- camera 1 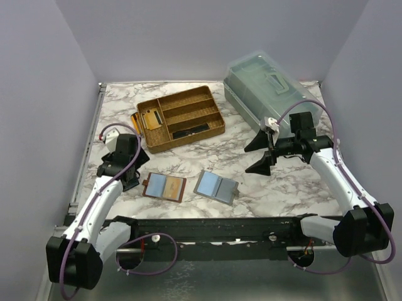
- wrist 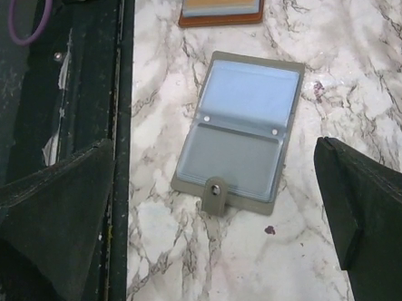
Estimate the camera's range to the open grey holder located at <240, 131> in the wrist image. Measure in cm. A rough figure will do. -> The open grey holder located at <240, 131> in the wrist image sits about 36 centimeters away.
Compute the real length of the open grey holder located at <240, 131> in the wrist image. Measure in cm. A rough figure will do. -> Estimated 17 centimeters.
